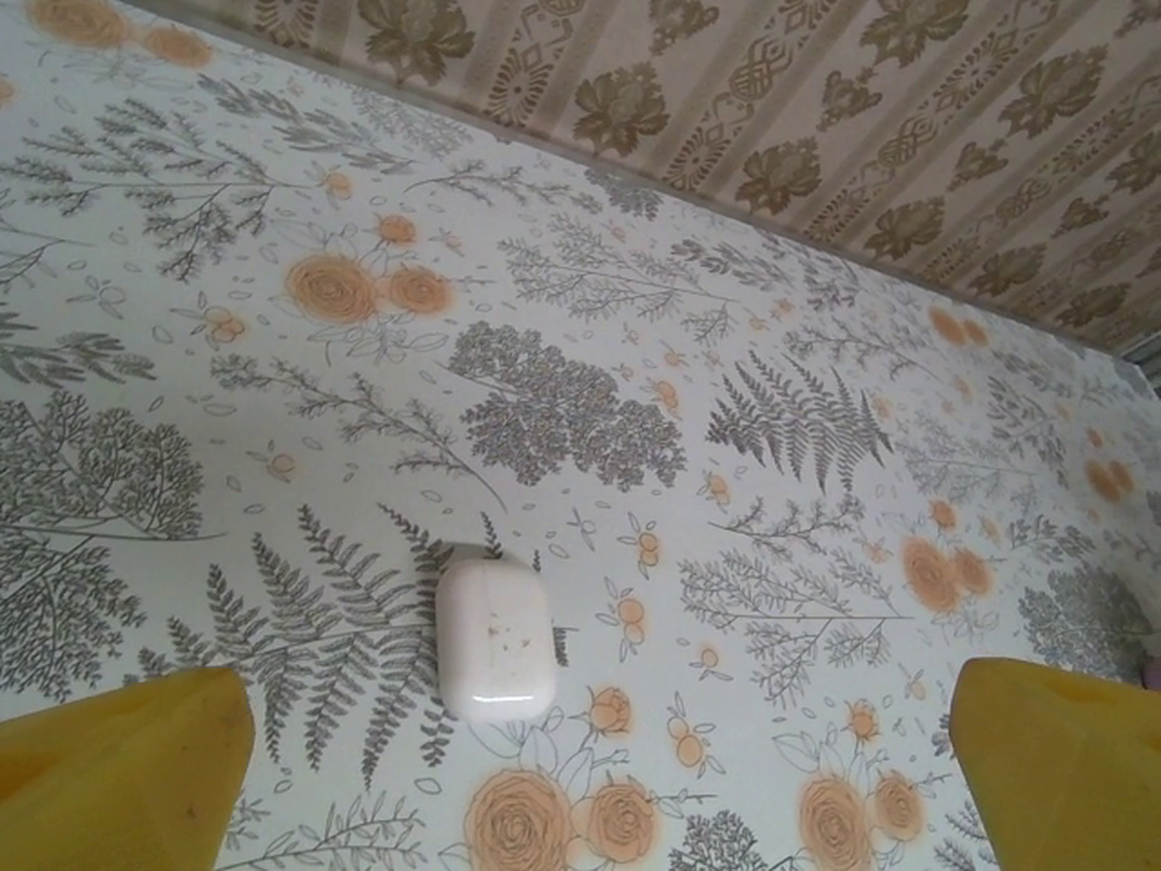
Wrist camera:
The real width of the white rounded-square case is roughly 4.3 cm.
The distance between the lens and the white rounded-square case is 25.4 cm.
